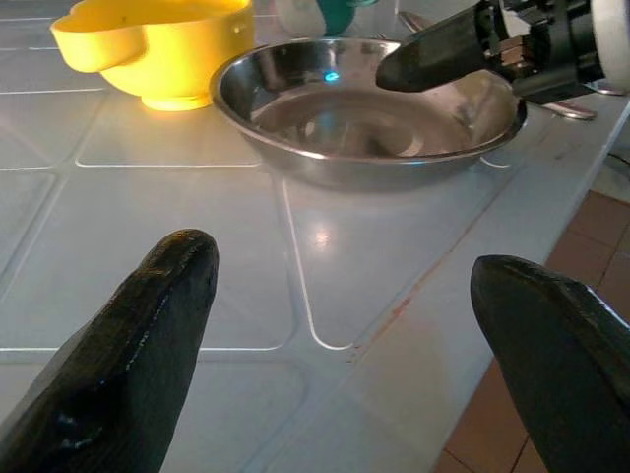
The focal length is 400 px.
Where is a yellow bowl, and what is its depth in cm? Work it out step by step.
Pixel: (158, 49)
Edges: (62, 55), (235, 55)
Apparent span = 235 - 62 = 173 px
Real span ~ 9.1 cm
Depth = focal length * real span / apparent span = 400 * 9.1 / 173 = 21.0 cm
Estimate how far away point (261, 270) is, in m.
0.151
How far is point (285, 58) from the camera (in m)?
0.251
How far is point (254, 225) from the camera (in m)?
0.172
